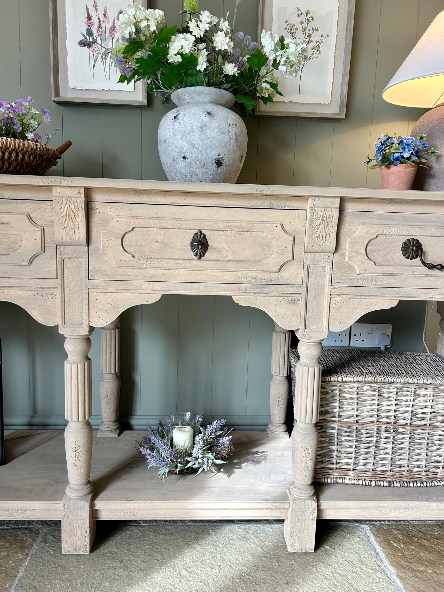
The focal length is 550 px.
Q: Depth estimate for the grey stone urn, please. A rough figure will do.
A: 1.4 metres
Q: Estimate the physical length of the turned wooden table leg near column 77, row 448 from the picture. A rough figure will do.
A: 0.5 metres
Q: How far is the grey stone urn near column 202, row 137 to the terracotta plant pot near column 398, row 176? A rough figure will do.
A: 0.5 metres
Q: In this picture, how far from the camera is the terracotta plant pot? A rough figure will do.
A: 1.5 metres
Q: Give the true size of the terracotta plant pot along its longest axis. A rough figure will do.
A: 0.1 metres
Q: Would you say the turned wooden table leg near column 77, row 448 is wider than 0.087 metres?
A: Nope
